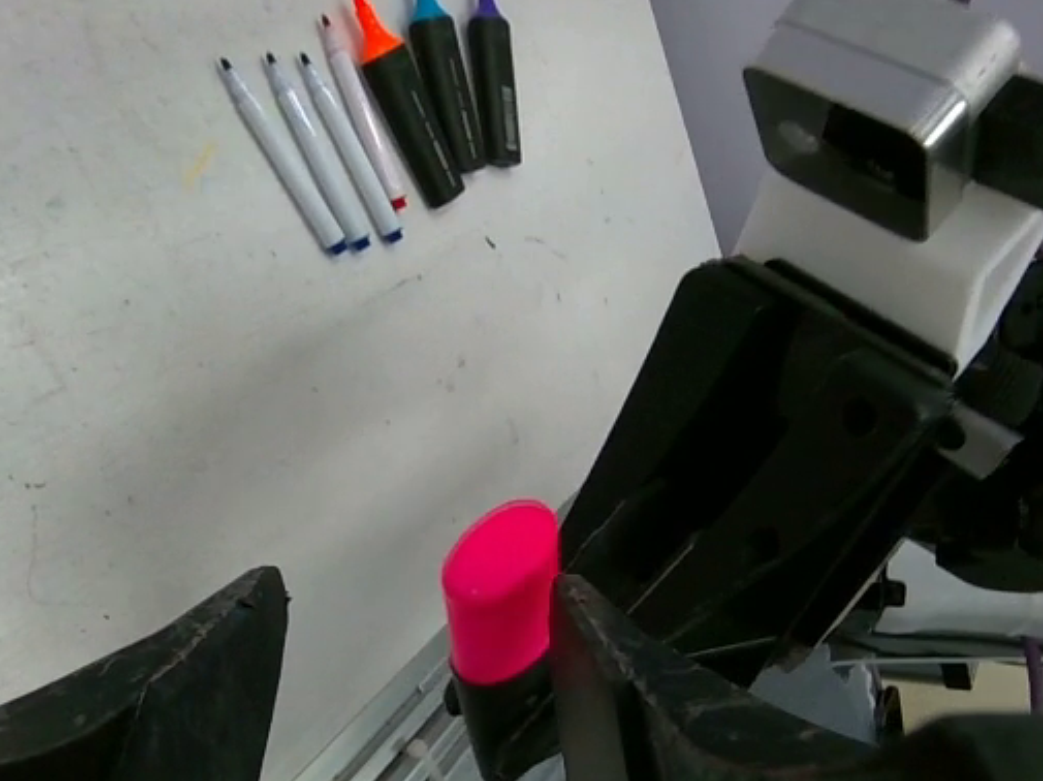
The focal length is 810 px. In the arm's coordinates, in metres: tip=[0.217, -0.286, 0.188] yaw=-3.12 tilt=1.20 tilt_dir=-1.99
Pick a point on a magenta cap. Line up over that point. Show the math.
Magenta cap: pixel (496, 575)
Where the gripper would land: (414, 590)
Offset right in the image ≈ 0.007 m
Offset up in the image ≈ 0.003 m
Image right, in the arm's axes = (cos(yaw), sin(yaw)) = (cos(-3.12), sin(-3.12)) = (-1.000, -0.022)
Image up, in the arm's axes = (-sin(yaw), cos(yaw)) = (0.022, -1.000)
Move = offset right × image right + offset up × image up = 0.007 × (-1.000, -0.022) + 0.003 × (0.022, -1.000) = (-0.007, -0.003) m
New position = tip + move = (0.217, -0.286) + (-0.007, -0.003) = (0.210, -0.289) m
Distance to move = √((-0.007)² + (-0.003)²) = 0.008 m
Lined up to begin with (within 0.02 m)? 0.008 < 0.02, so yes
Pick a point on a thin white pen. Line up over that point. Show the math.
Thin white pen: pixel (277, 149)
Where the gripper would land: (414, 590)
Offset right in the image ≈ 0.078 m, after correcting for the viewing angle (in raw pixels, the point is left of the landing spot)
Offset up in the image ≈ 0.183 m
Image right, in the arm's axes = (cos(yaw), sin(yaw)) = (cos(-3.12), sin(-3.12)) = (-1.000, -0.022)
Image up, in the arm's axes = (-sin(yaw), cos(yaw)) = (0.022, -1.000)
Move = offset right × image right + offset up × image up = 0.078 × (-1.000, -0.022) + 0.183 × (0.022, -1.000) = (-0.074, -0.185) m
New position = tip + move = (0.217, -0.286) + (-0.074, -0.185) = (0.143, -0.471) m
Distance to move = √((-0.074)² + (-0.185)²) = 0.199 m
Lined up to begin with (within 0.02 m)? 0.199 ≥ 0.02, so no
